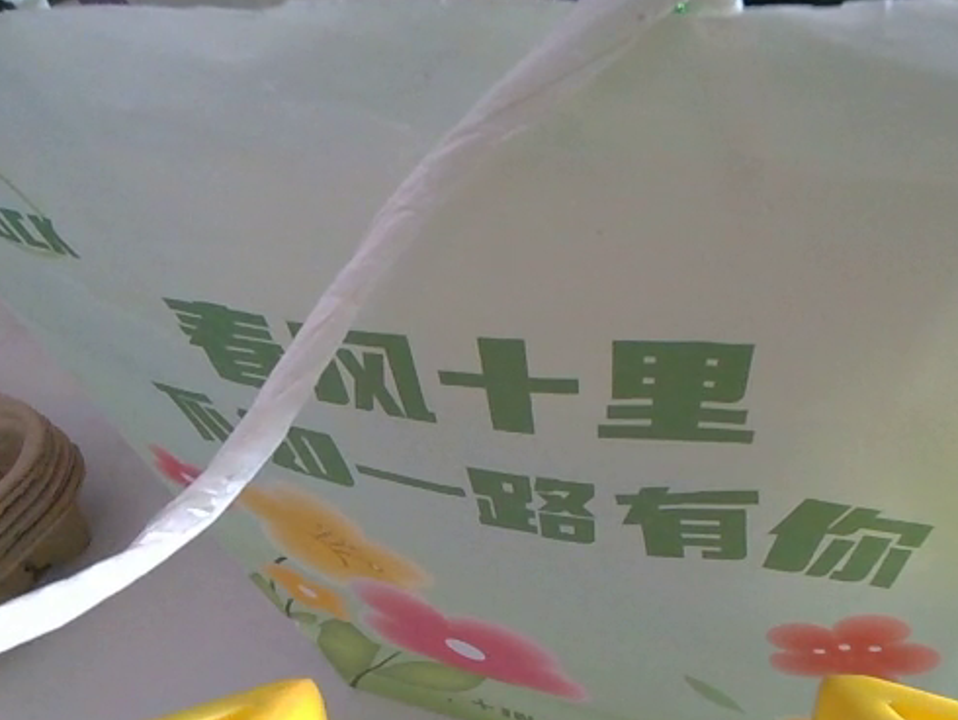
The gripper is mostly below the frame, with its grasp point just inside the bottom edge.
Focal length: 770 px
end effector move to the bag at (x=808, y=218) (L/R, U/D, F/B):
2.1 cm to the right; 5.9 cm up; 0.2 cm forward.
